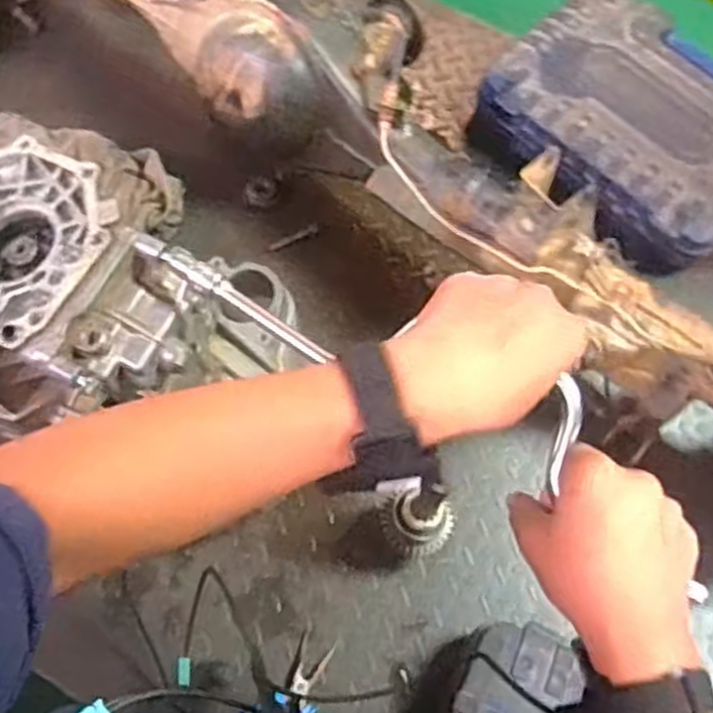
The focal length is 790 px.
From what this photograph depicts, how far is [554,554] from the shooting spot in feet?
1.474

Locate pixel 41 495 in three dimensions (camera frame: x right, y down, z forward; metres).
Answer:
(-0.145, 0.064, 0.351)

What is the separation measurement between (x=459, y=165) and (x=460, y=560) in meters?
0.435

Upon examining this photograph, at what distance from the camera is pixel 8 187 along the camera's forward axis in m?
0.602

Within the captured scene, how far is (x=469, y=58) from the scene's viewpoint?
1.151 metres

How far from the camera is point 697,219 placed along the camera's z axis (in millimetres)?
985

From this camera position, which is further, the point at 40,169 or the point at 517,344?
the point at 40,169

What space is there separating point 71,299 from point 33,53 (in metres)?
0.704

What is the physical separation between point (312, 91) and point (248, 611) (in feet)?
1.893

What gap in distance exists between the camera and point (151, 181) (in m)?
0.956

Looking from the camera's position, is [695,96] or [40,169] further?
[695,96]

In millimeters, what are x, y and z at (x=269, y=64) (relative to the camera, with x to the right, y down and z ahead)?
(-97, -313, 866)

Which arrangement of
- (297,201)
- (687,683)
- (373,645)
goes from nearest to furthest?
1. (687,683)
2. (373,645)
3. (297,201)

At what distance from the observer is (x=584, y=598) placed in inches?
16.70

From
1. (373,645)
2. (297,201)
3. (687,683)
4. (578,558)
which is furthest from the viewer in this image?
(297,201)

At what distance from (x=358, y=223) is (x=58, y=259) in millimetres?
525

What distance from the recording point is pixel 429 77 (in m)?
1.114

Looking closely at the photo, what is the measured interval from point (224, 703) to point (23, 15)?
941mm

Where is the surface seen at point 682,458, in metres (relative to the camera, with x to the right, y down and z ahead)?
(0.383, 0.123, 0.966)

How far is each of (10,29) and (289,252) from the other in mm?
511

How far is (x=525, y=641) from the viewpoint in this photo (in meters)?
0.773

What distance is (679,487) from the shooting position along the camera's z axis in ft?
3.160

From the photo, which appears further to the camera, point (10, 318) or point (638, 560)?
point (10, 318)
